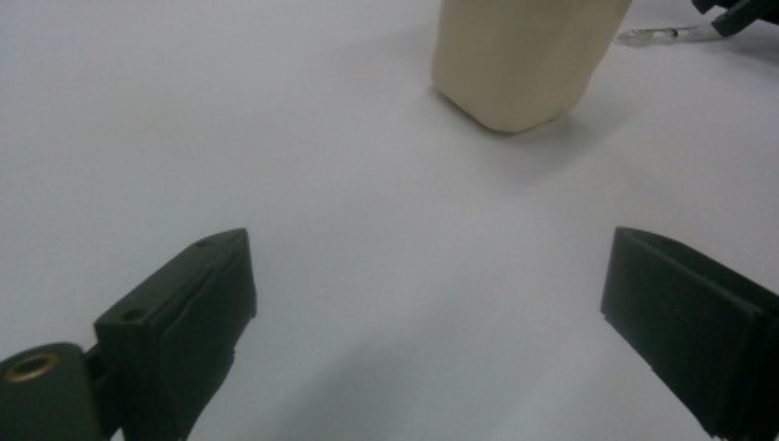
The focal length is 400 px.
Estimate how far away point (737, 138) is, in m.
0.275
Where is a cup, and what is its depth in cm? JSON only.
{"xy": [524, 59], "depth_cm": 20.2}
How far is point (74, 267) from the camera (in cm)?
15.7
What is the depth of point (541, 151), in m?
0.241
